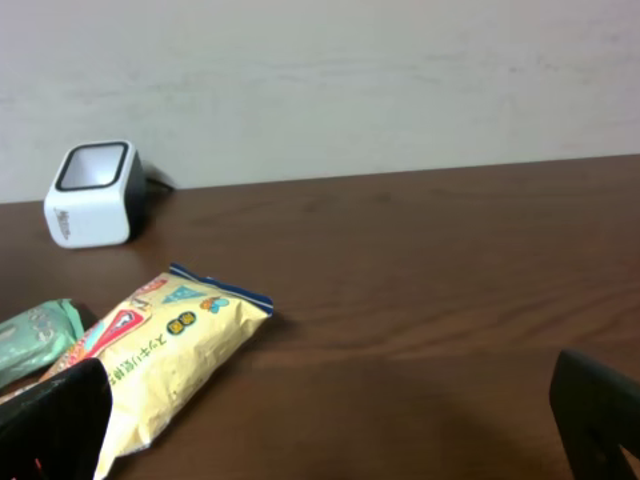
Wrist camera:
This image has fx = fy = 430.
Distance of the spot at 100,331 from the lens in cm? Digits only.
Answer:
29.5
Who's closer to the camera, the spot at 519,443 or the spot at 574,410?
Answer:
spot at 574,410
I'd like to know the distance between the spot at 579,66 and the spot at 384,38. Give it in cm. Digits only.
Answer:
24.5
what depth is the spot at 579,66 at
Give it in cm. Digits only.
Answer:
52.5
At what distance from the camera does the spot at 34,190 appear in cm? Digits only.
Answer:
59.8
